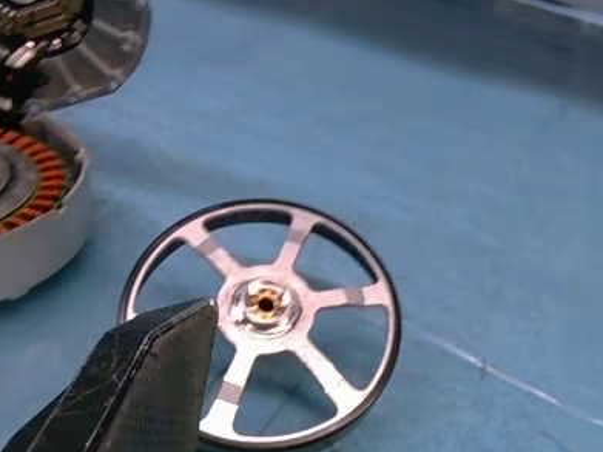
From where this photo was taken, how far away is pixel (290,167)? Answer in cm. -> ~29.7 cm
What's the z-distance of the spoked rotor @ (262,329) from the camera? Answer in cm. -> ~17.8 cm
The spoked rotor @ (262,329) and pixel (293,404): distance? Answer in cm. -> ~3.0 cm
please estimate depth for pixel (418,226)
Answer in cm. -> ~27.5 cm
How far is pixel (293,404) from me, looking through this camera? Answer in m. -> ~0.190 m
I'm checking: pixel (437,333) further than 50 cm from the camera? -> nope
